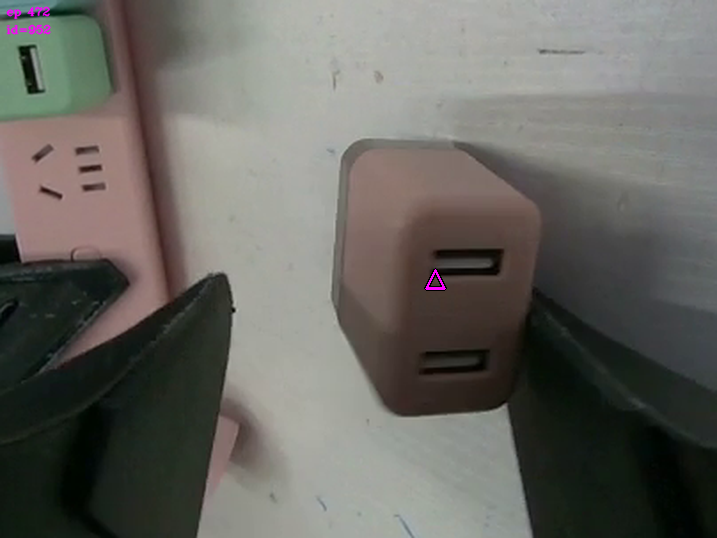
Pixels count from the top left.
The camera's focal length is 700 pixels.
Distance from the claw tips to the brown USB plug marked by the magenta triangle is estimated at 39 mm.
